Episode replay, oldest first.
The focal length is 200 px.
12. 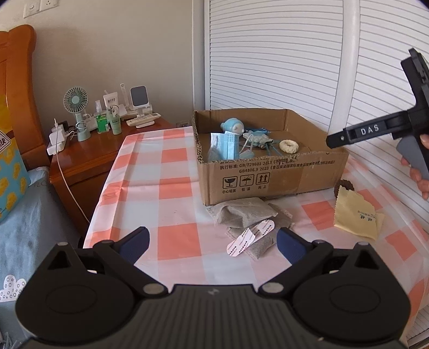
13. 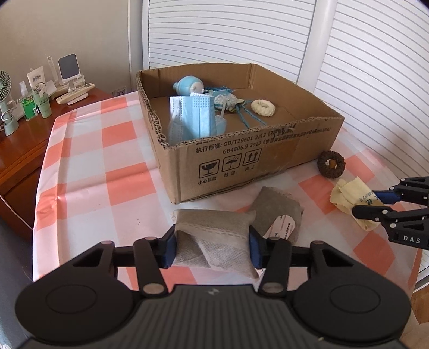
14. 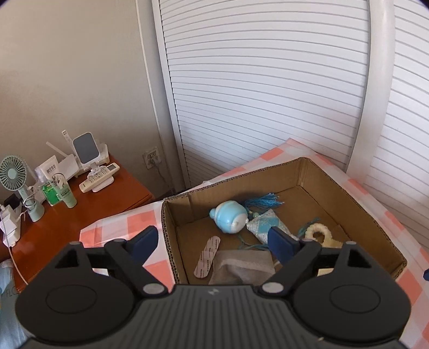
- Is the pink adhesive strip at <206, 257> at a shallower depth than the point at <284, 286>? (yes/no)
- no
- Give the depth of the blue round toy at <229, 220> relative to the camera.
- approximately 27.2 cm
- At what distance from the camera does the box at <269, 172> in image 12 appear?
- approximately 28.4 cm
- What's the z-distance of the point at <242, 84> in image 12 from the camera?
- approximately 83.3 cm
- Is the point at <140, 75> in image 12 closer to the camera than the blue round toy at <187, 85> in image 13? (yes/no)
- no
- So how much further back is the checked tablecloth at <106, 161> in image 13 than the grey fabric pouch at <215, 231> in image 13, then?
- approximately 12.1 cm
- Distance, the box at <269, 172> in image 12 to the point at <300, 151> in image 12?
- approximately 17.3 cm
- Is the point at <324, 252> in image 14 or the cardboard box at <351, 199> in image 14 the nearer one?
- the point at <324, 252> in image 14
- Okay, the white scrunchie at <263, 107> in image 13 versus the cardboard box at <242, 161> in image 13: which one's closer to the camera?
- the cardboard box
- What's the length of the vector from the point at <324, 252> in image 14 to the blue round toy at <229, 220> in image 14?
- approximately 19.4 cm
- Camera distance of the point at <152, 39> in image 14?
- approximately 66.2 cm
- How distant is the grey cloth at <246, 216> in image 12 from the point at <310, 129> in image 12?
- approximately 27.7 cm
